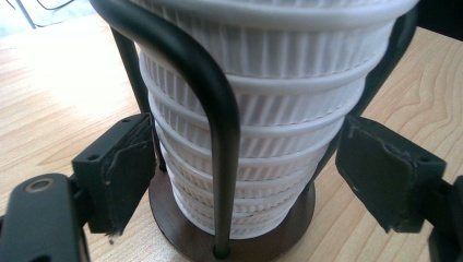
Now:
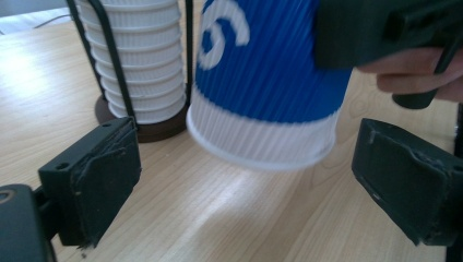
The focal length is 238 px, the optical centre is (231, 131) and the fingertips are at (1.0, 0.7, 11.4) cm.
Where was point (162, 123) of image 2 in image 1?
[264, 238]
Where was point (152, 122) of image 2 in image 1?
[249, 237]
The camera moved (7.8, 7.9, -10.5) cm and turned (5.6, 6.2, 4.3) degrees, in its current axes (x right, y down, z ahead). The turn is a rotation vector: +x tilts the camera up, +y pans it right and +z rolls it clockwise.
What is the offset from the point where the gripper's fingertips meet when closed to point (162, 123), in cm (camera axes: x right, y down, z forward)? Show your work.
Same point in image 1: (264, 238)
Lens distortion: small
Corrected for the turn = (264, 238) rotated by (-5.6, -6.2, -4.3) degrees = (248, 264)
Disparity in y = 264 - 123 = 141 px
Pixels from centre = 264 - 131 = 133 px
Depth = (focal length * move down - pixels from centre * move ahead) / disparity = (238 * 7.9 - 133 * (-10.5)) / 141 = (1880.2 - (-1396.5)) / 141 = 3276.7 / 141 = 23.2 cm
Right of the camera = (x - centre x) * depth / focal length = (162 - 231) * 23.2 / 238 = -6.7 cm
Down from the camera = (y - centre y) * depth / focal length = (123 - 131) * 23.2 / 238 = -0.8 cm
Offset = (right, down, depth) - fingertips = (-6.7, -0.8, 23.2) - (1.0, 0.7, 11.4) = (-7.7, -1.5, 11.8) cm
Between the fingers? no
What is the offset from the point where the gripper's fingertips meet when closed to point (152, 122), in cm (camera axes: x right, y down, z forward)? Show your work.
Same point in image 1: (249, 237)
Lens distortion: small
Corrected for the turn = (249, 237) rotated by (-5.6, -6.2, -4.3) degrees = (233, 265)
Disparity in y = 265 - 122 = 143 px
Pixels from centre = 265 - 131 = 134 px
Depth = (focal length * move down - pixels from centre * move ahead) / disparity = (238 * 7.9 - 134 * (-10.5)) / 143 = (1880.2 - (-1407)) / 143 = 3287.2 / 143 = 23.0 cm
Right of the camera = (x - centre x) * depth / focal length = (152 - 231) * 23.0 / 238 = -7.6 cm
Down from the camera = (y - centre y) * depth / focal length = (122 - 131) * 23.0 / 238 = -0.9 cm
Offset = (right, down, depth) - fingertips = (-7.6, -0.9, 23.0) - (1.0, 0.7, 11.4) = (-8.6, -1.6, 11.6) cm
Between the fingers? no
